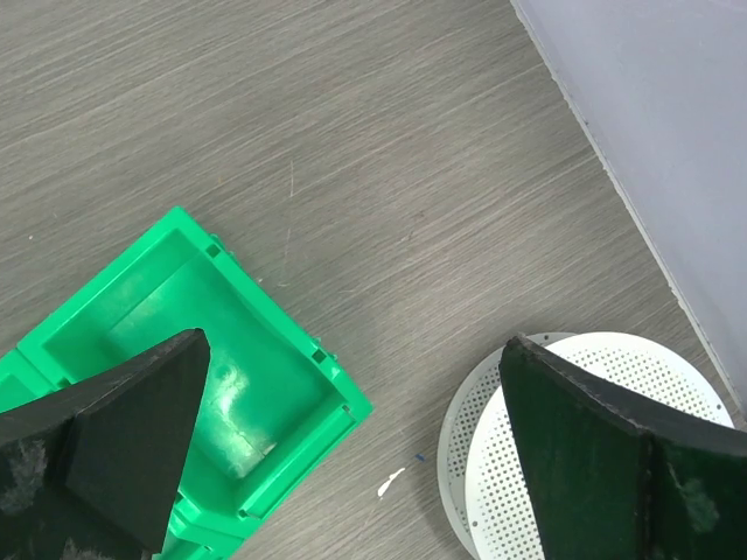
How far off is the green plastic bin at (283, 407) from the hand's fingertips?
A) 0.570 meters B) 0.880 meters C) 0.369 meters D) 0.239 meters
D) 0.239 meters
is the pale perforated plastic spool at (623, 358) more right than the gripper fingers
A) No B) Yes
B) Yes
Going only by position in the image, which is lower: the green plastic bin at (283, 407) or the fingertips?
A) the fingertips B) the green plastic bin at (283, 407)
B) the green plastic bin at (283, 407)
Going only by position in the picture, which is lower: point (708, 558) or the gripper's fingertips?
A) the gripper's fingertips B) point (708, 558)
B) point (708, 558)
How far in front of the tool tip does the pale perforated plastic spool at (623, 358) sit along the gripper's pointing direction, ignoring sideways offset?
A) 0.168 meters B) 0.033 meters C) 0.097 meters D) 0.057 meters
C) 0.097 meters
